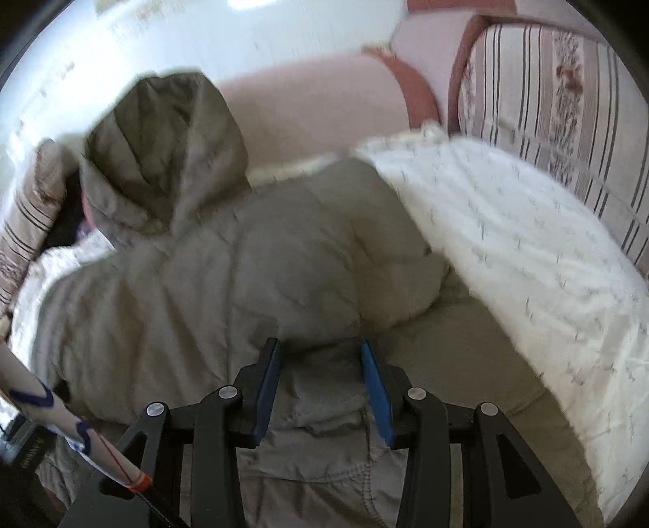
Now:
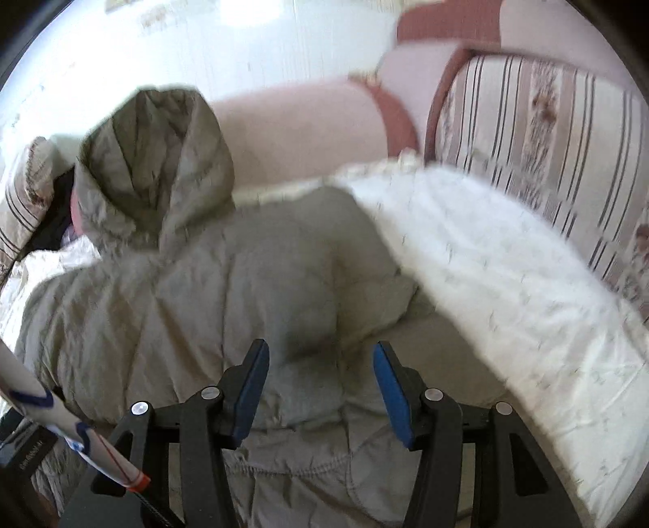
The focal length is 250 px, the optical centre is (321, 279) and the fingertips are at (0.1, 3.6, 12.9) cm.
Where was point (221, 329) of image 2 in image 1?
[227, 314]
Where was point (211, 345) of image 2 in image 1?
[216, 333]
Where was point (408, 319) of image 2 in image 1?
[441, 305]
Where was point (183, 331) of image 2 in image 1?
[187, 320]
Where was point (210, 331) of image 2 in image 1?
[216, 317]
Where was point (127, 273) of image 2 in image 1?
[135, 264]
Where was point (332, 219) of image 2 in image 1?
[351, 194]
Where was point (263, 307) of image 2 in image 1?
[274, 291]
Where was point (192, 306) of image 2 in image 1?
[198, 292]
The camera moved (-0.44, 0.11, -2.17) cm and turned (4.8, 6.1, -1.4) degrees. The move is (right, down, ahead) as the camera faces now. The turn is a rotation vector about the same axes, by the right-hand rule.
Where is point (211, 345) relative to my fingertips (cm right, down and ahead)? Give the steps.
Match in image 1: (216, 333)
Lens distortion: too large to triangulate
Depth ~ 14.4 cm
Right of the camera ~ -7.0 cm
Down from the camera ~ 4.2 cm
Offset = (right, down, depth) - fingertips = (-7.0, 4.2, 14.4) - (0.1, 3.6, 12.9) = (-7.1, 0.6, 1.5) cm
Between the fingers? no
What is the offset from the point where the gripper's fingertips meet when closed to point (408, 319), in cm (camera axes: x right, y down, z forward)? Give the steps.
Match in image 1: (441, 305)
Lens distortion: small
Without the rotation = (441, 305) rotated by (-4.8, -6.1, 1.4) degrees = (410, 327)
Parallax in y = 327 - 319 = 8 px, too small to triangulate
Depth ~ 18.0 cm
Right of the camera ~ 6.7 cm
Down from the camera ~ 3.0 cm
Offset = (right, down, depth) - fingertips = (6.7, 3.0, 18.0) - (0.1, 3.6, 12.9) = (6.6, -0.6, 5.1) cm
Between the fingers? no
